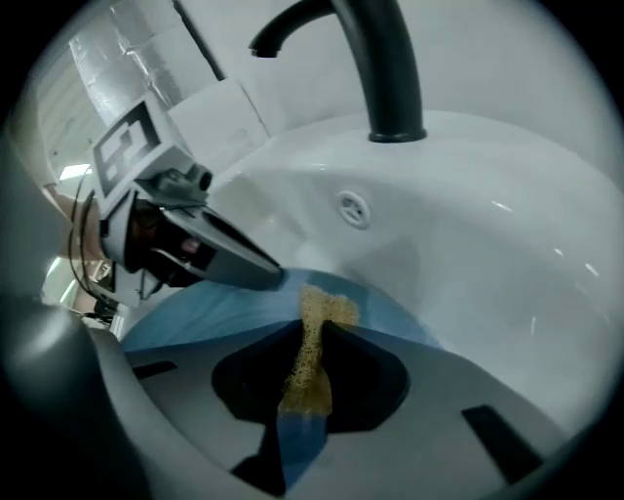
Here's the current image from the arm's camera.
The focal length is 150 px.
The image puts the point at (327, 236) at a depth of 158 mm.
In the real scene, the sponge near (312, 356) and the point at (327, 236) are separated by 114 mm, point to point.
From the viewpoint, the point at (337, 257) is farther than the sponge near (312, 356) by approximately 63 mm.
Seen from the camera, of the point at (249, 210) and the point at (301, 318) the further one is the point at (249, 210).
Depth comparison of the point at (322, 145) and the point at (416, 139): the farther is the point at (322, 145).
